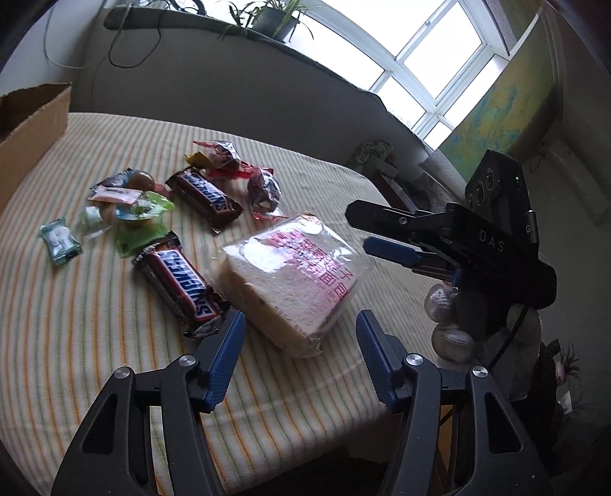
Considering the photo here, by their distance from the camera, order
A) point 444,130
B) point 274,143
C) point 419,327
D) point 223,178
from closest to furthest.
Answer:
point 223,178
point 419,327
point 274,143
point 444,130

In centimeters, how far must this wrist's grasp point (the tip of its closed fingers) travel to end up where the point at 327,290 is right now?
3.9

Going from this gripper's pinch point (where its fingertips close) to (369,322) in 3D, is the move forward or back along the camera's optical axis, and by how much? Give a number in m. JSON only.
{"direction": "back", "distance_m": 0.029}

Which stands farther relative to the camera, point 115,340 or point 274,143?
point 274,143

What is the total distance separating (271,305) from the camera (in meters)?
0.141

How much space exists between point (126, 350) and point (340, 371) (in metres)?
0.155

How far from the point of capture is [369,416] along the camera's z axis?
5.95 inches

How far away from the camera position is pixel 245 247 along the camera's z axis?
162 millimetres

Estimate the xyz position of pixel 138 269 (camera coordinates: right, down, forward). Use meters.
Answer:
(-0.112, 0.011, 0.134)

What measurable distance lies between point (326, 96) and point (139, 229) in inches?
30.51

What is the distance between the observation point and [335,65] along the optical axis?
3.914ft

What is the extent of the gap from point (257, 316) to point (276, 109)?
732 millimetres

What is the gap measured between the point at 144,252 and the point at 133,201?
1.87 inches

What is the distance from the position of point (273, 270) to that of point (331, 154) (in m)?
0.871

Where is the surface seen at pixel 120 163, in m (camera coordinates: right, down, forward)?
(-0.188, -0.093, 0.178)

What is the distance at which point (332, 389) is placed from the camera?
0.155 m

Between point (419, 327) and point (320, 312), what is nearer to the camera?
point (320, 312)

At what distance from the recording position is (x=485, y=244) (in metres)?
0.101

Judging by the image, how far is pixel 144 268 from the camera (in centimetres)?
13.0

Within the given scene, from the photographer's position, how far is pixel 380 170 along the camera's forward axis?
922 millimetres

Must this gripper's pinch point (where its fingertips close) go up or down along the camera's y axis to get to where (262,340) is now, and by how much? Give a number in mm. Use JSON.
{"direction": "down", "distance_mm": 26}

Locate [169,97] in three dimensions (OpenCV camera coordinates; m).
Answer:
(-0.381, -0.455, 0.490)

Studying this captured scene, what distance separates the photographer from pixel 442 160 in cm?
107.5

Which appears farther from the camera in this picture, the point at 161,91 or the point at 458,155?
the point at 458,155

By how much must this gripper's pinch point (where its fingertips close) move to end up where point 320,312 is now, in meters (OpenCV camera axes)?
(0.013, 0.004, 0.022)

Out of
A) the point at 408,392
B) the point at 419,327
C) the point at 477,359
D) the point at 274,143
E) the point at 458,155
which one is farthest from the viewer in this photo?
the point at 458,155

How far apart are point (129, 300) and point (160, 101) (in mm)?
672
